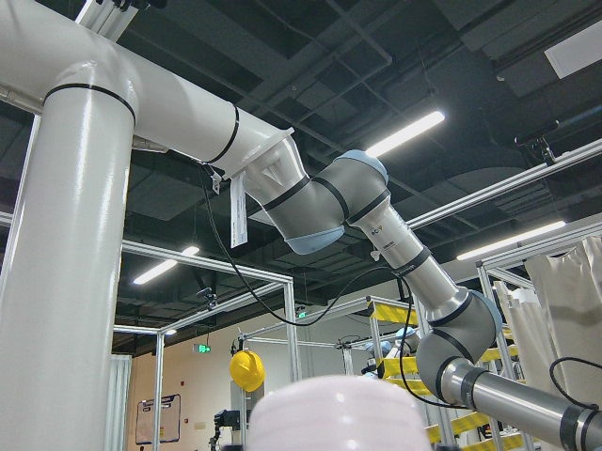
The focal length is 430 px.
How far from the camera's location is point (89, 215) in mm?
535

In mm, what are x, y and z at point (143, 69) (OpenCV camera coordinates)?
(-246, -241, 675)

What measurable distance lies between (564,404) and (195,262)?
127.7cm

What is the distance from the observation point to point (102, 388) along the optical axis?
0.485m

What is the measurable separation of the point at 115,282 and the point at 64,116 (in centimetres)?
22.9

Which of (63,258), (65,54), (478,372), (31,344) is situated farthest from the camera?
(478,372)

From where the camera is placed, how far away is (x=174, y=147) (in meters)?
0.754

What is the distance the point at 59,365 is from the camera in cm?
46.3

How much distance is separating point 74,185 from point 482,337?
827 mm

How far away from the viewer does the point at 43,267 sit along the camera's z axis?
1.621 feet

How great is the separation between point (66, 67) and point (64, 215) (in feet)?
0.723

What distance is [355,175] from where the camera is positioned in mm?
900

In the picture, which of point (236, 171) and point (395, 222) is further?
point (395, 222)

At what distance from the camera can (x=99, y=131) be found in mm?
580

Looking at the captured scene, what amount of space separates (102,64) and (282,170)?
352 millimetres

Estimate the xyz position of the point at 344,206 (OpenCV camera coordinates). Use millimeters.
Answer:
(87, -36, 886)

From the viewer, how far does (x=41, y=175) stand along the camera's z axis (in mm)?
536

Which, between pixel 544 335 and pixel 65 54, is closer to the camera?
pixel 65 54

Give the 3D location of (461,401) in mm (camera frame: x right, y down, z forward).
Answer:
(312, 349, 852)

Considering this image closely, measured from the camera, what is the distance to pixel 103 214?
0.549m

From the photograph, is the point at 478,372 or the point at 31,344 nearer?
the point at 31,344

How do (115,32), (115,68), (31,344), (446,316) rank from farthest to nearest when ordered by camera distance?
(446,316)
(115,32)
(115,68)
(31,344)

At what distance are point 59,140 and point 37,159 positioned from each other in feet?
0.119
